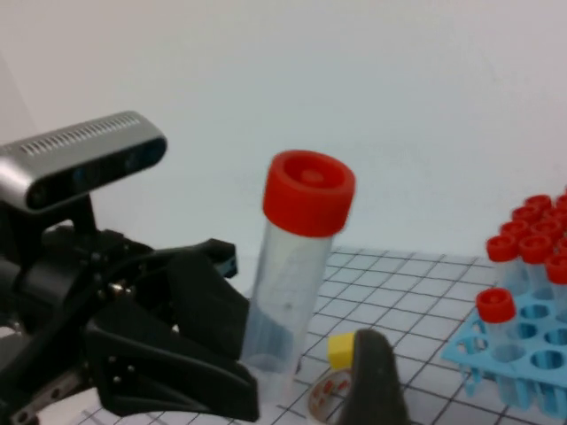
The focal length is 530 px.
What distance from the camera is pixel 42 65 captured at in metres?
1.088

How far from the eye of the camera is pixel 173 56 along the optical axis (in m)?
0.857

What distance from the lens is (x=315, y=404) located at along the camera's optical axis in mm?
511

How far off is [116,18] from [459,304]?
2.263 feet

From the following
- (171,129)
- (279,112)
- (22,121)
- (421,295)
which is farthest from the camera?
(22,121)

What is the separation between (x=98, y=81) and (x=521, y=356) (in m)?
0.858

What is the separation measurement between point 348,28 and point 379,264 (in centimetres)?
31.9

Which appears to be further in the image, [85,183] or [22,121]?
[22,121]

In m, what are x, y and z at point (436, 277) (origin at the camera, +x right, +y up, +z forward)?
(0.201, -0.074, 0.680)

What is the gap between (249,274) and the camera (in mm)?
897

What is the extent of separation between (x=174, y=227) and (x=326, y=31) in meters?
0.576

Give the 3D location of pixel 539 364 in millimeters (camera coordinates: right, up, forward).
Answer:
(209, -116, 429)

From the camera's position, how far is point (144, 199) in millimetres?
1128

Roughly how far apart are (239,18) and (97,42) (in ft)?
1.070

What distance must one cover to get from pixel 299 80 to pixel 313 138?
8.6cm

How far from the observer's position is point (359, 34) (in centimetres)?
65.3

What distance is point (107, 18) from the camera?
89.4 cm

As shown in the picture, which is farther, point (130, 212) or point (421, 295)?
point (130, 212)

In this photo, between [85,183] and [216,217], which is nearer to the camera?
[85,183]

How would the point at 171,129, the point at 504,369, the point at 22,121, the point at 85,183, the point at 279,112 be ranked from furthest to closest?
the point at 22,121
the point at 171,129
the point at 279,112
the point at 504,369
the point at 85,183

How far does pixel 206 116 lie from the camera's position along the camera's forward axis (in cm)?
88.3

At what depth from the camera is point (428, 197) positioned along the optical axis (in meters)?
0.713

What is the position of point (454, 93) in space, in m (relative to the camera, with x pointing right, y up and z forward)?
(0.203, 0.145, 0.618)
